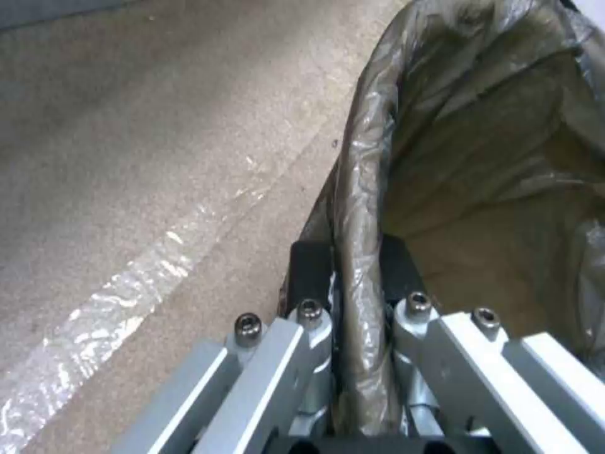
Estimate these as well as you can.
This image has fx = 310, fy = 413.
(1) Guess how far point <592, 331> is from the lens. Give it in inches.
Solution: About 8.1 in.
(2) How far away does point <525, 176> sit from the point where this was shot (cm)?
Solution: About 20.8 cm.
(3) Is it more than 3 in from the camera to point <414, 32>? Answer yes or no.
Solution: Yes.
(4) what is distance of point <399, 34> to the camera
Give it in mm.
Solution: About 143 mm.
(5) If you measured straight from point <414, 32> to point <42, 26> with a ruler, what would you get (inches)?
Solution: About 12.7 in.
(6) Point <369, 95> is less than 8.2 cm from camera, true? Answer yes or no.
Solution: No.
